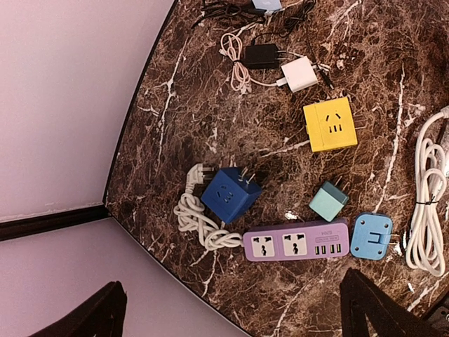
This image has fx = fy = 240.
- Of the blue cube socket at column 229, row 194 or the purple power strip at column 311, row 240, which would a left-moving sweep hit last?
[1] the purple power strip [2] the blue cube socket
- [2] the blue cube socket
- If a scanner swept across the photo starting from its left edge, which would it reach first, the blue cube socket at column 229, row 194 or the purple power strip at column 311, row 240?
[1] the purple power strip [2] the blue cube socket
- [2] the blue cube socket
